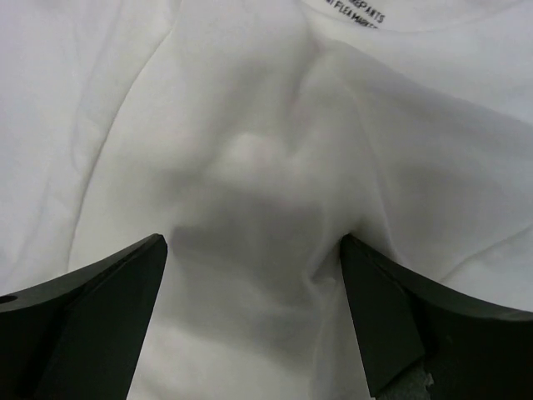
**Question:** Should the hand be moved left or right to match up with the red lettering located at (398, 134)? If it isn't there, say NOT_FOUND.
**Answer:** NOT_FOUND

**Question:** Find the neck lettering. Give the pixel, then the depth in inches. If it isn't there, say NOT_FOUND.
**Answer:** (355, 12), 4.6 inches

